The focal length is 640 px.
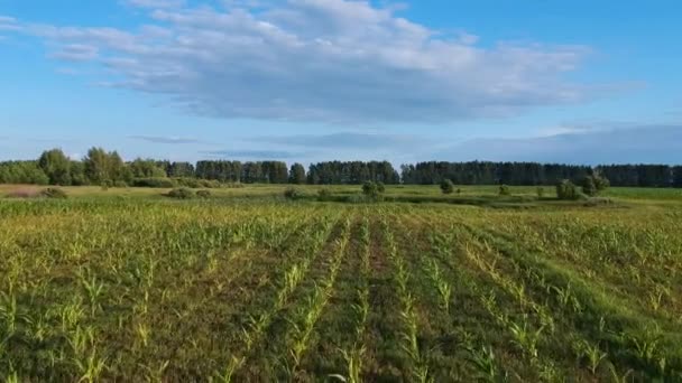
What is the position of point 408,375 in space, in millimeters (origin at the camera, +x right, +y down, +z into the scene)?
(728, 1978, 6879)

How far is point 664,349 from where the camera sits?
7871 mm

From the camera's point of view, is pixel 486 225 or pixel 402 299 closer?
pixel 402 299

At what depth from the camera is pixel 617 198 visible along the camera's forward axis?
62781 millimetres

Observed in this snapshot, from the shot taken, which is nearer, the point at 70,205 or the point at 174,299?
the point at 174,299

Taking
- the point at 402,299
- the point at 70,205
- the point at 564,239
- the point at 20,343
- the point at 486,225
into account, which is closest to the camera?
the point at 20,343

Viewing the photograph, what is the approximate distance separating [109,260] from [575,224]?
22.1m

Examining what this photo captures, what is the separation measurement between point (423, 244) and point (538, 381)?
46.0ft

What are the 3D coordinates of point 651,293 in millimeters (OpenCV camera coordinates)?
(5536, 1832, 11453)

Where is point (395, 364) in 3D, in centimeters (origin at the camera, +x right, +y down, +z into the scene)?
(62, 198, 734)

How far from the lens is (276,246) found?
1962 centimetres

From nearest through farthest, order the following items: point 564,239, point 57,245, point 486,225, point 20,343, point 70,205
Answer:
point 20,343 < point 57,245 < point 564,239 < point 486,225 < point 70,205

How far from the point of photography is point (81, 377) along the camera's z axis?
255 inches

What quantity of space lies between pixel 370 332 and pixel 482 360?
2.21 m

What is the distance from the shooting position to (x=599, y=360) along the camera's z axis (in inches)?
294

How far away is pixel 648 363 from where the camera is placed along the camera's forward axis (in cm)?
750

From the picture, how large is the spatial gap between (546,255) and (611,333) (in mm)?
9669

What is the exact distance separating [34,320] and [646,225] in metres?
28.1

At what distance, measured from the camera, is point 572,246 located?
20688mm

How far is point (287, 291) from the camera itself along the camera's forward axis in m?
11.6

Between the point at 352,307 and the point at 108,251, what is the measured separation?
985 cm

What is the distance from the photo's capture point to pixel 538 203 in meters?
57.3

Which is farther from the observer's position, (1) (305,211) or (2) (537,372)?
(1) (305,211)
